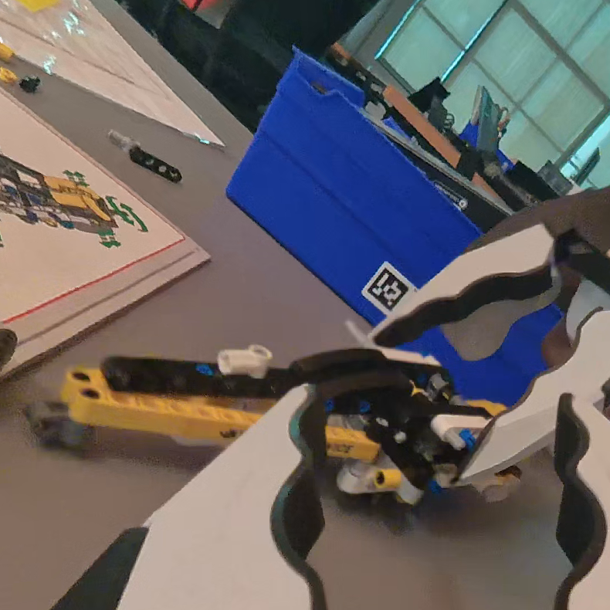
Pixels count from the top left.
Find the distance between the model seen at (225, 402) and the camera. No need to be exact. 0.21 metres.
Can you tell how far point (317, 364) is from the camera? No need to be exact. 0.22 metres.
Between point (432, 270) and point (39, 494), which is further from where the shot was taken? Point (432, 270).
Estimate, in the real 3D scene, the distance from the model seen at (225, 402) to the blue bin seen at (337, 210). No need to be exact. 0.26 metres.
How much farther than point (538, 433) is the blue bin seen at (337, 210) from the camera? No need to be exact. 0.23 metres.
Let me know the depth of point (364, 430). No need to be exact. 0.23 metres.
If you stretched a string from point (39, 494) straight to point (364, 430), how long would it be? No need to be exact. 0.11 metres.
